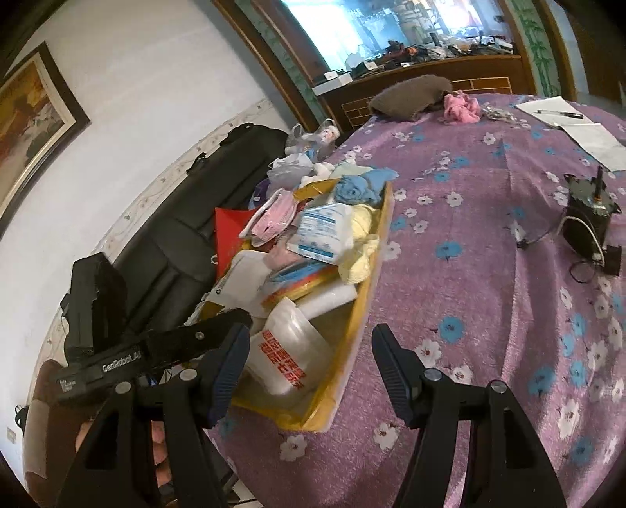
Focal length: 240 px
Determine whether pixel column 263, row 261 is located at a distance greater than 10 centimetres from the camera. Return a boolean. True
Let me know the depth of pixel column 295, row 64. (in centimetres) 108.3 centimetres.
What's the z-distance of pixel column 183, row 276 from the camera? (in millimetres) 988 millimetres.
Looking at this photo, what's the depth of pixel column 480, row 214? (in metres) 0.214 metres.
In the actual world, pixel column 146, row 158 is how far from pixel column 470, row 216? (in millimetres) 1443 millimetres.
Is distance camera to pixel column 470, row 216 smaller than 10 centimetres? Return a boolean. False
